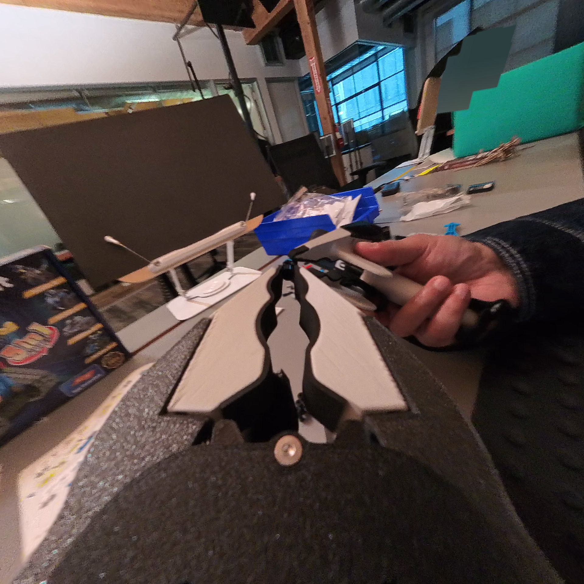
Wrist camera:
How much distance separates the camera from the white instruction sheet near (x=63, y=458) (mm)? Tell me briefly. Roughly 288 mm from the viewpoint.
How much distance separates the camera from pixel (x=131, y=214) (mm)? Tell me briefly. Roughly 459 mm from the viewpoint.
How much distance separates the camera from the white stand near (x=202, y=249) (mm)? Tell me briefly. Roughly 504 mm from the viewpoint.
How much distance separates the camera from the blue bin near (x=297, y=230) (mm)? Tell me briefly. Roughly 610 mm from the viewpoint.
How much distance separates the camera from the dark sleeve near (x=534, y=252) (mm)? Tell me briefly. Roughly 208 mm from the viewpoint.
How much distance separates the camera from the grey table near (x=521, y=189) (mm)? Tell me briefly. Roughly 580 mm from the viewpoint.
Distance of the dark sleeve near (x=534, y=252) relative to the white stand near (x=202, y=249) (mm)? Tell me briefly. approx 492 mm
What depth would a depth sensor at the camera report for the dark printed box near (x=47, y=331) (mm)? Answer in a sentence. The depth is 360 mm.
